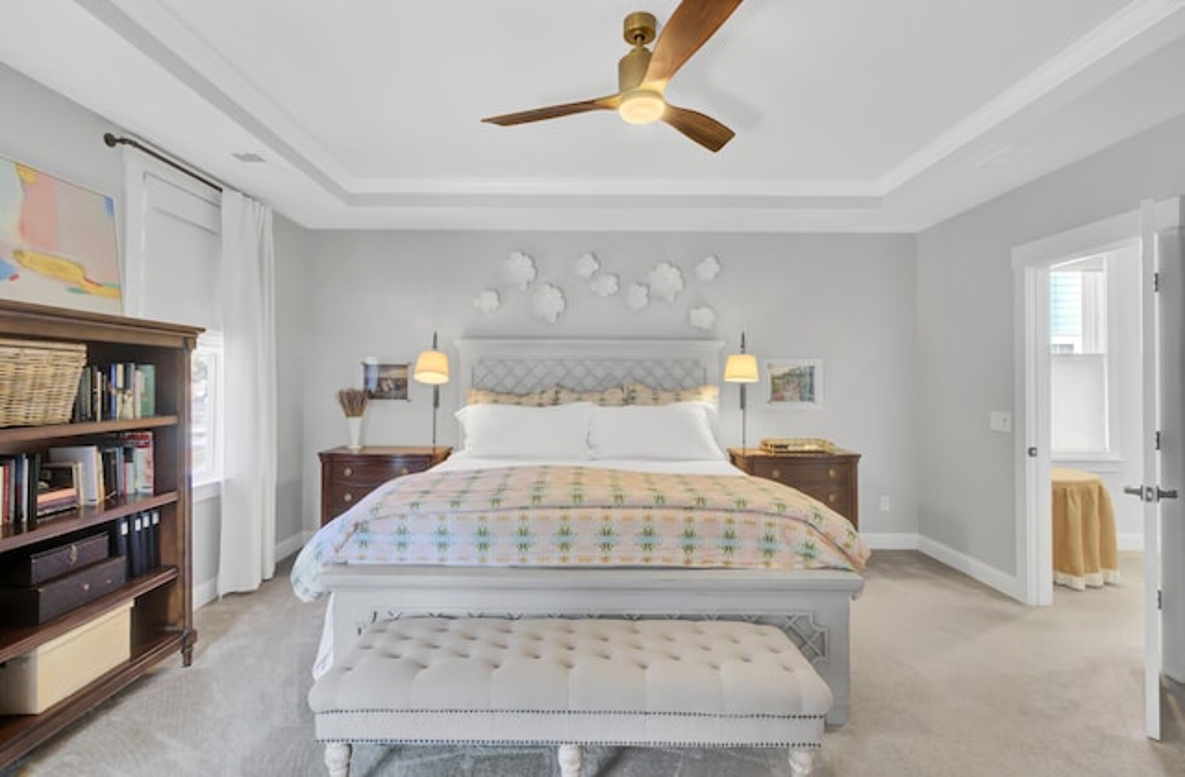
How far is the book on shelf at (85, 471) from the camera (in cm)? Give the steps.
Edge pixels: (82, 445), (82, 505)
Physical size ≈ 25.9 cm
Size in the image = 505 − 445 = 60 px
Focal length ≈ 570 px
Depth = focal length × physical size ÷ size in the image = 570 × 25.9 ÷ 60 = 246.1 cm
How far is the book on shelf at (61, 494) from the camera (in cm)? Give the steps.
Edge pixels: (58, 462), (58, 515)
Physical size ≈ 22.0 cm
Size in the image = 515 − 462 = 53 px
Depth = focal length × physical size ÷ size in the image = 570 × 22.0 ÷ 53 = 236.6 cm
